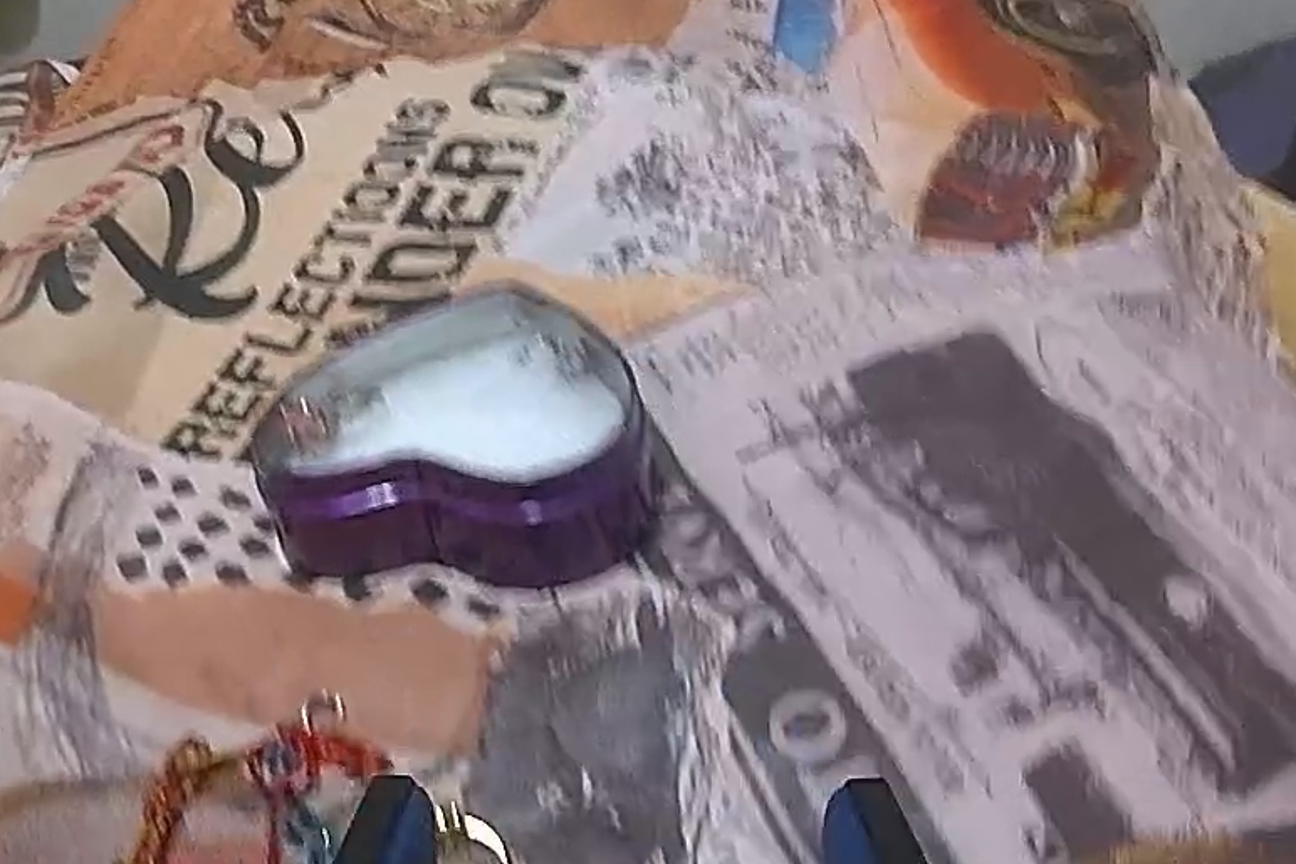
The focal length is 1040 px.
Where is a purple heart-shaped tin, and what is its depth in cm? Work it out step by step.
Pixel: (467, 529)
Endpoints: (269, 513), (643, 403)
Apparent span = √((643 - 269)² + (513 - 403)²) = 390 px
Actual span ≈ 9.6 cm
Depth = focal length · actual span / apparent span = 1040 · 9.6 / 390 = 25.6 cm
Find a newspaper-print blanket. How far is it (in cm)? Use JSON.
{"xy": [1071, 537], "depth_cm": 24.6}
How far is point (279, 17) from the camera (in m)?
0.592
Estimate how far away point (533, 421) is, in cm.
26.4
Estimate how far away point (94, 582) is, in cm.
25.7
